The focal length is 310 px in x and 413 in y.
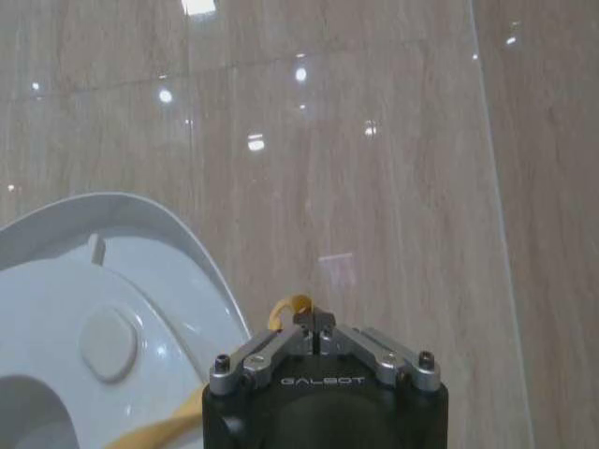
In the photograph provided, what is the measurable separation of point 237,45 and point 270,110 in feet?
0.362

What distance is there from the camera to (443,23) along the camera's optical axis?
19.09 inches

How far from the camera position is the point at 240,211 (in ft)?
1.529

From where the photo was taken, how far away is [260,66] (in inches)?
19.73

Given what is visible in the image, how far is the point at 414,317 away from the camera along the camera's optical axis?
1.359 ft

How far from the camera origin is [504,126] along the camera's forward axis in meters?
0.442

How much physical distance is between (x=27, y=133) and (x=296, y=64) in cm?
46.2

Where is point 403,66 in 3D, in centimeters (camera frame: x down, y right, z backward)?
(-19.6, 16.0, -47.9)

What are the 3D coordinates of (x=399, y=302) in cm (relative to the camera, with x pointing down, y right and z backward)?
(7.4, 13.3, -42.0)

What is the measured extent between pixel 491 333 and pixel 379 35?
0.376 meters

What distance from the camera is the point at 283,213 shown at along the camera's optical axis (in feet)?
1.506

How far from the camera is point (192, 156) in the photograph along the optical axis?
1.595ft

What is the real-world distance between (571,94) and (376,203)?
0.238 m

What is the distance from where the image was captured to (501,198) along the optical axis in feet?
1.401

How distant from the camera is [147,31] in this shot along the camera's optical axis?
52.2cm

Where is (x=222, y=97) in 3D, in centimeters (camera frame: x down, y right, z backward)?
(-16.5, -13.3, -49.8)

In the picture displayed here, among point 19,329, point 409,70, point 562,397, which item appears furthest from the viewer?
point 409,70

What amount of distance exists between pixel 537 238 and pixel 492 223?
54 millimetres

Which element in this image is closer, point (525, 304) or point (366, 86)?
point (525, 304)

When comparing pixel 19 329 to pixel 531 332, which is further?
pixel 531 332

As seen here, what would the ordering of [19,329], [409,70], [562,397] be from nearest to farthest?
[19,329] < [562,397] < [409,70]

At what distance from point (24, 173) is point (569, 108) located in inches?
30.85

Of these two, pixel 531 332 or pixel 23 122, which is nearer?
pixel 531 332
